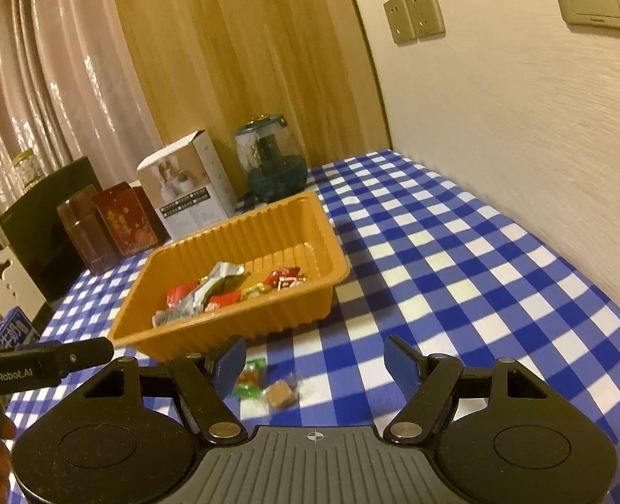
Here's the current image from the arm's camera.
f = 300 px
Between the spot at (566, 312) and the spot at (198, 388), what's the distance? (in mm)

298 mm.

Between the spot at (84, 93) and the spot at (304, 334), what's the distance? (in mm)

1703 mm.

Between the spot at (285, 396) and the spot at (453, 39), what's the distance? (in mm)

465 mm.

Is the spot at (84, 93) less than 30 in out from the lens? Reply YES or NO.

NO.

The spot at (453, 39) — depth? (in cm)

31.0 cm.

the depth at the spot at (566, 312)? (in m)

0.207 m.

